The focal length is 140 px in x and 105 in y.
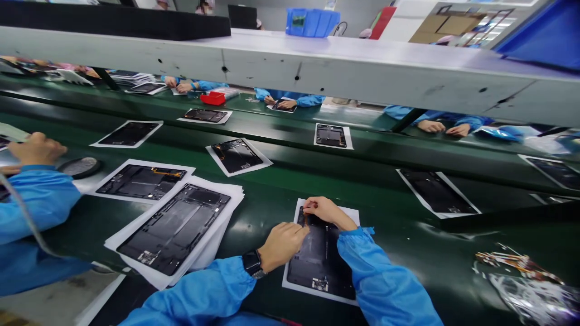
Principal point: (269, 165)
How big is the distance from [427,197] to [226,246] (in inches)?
28.93

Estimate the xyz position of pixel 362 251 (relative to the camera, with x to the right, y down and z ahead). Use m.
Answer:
(0.187, 0.228, 0.282)

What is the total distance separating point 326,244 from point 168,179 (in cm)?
58.5

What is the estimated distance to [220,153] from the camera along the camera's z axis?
2.057ft

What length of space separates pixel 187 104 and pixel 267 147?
0.737 meters

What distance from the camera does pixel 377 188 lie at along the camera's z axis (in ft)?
1.743

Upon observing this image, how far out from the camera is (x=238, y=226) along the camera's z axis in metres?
0.423

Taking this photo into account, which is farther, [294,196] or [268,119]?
[268,119]

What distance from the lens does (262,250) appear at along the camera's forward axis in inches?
12.21

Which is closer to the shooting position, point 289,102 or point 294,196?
point 294,196

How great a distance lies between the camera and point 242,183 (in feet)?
1.714

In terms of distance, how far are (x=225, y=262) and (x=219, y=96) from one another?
109.9cm

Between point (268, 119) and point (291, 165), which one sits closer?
point (291, 165)

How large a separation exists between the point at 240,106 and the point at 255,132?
14.42 inches

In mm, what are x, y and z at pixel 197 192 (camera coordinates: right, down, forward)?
(-219, 108, 428)

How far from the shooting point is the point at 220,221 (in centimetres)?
37.0

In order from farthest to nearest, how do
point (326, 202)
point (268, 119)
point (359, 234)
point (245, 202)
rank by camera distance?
point (268, 119) → point (245, 202) → point (326, 202) → point (359, 234)

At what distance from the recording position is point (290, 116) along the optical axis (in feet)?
2.921

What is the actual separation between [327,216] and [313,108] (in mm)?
948

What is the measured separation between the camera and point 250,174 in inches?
21.62

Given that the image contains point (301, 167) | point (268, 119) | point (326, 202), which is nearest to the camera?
point (326, 202)

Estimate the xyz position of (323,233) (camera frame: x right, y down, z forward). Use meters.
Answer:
(0.158, 0.261, 0.410)

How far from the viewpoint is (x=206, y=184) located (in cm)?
45.1
